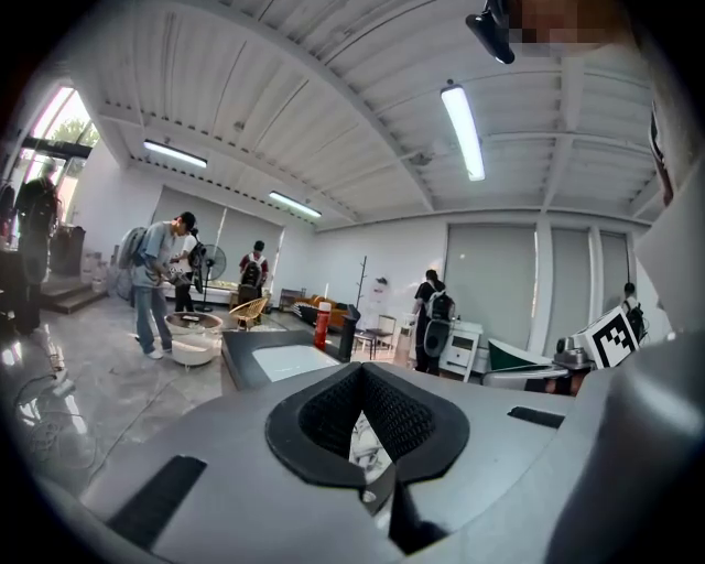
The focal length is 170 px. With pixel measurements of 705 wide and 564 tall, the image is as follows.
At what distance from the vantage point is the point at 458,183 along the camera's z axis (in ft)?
7.314

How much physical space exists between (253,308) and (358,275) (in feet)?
8.195

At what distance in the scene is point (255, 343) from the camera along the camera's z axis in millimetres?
643

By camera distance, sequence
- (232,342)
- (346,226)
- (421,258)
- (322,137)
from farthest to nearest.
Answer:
(346,226) > (421,258) > (322,137) > (232,342)

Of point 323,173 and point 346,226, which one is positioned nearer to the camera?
point 323,173

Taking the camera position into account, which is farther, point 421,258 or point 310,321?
point 310,321

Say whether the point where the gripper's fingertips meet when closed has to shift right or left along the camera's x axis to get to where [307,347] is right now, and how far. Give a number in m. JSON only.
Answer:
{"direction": "left", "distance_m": 0.259}

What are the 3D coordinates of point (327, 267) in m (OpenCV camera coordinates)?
(-0.884, -0.398, 4.717)

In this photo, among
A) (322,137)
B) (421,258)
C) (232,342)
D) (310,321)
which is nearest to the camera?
(232,342)

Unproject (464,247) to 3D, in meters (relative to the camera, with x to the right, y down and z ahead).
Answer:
(1.973, -0.631, 2.786)

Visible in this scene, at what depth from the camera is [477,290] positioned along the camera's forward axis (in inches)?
99.78

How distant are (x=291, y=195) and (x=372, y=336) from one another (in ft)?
11.834

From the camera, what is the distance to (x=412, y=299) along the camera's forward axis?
3103 millimetres

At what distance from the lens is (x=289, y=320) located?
388.2 centimetres

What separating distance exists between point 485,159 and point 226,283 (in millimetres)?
5776

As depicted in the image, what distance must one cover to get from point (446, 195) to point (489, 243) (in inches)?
46.25

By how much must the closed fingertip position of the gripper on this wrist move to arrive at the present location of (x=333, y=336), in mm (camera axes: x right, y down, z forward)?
(-535, 1106, 3241)

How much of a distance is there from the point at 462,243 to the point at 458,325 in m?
1.538

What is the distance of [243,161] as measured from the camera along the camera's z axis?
2.095 m

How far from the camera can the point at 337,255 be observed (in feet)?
14.959

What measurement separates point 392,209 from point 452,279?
1.993m

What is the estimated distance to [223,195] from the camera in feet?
10.709

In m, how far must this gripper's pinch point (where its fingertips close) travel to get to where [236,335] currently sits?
0.809

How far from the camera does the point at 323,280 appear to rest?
15.520 ft

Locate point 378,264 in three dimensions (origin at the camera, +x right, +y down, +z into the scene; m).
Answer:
(0.445, -0.362, 3.717)

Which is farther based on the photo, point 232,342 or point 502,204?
point 502,204

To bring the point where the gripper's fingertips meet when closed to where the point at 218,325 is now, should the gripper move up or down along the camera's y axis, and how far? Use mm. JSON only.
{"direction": "down", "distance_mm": 414}
